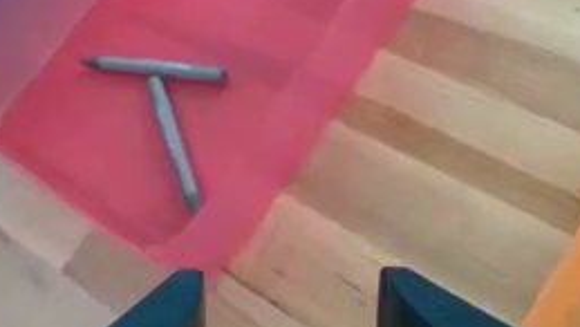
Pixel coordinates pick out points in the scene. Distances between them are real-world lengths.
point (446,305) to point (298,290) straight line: 0.229 metres.
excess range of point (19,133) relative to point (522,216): 0.074 metres.
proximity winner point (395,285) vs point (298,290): Point (395,285).
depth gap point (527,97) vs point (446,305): 0.244 metres.
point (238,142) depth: 0.355 metres.
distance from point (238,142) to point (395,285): 0.259 metres.
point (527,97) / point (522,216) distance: 0.057 metres.
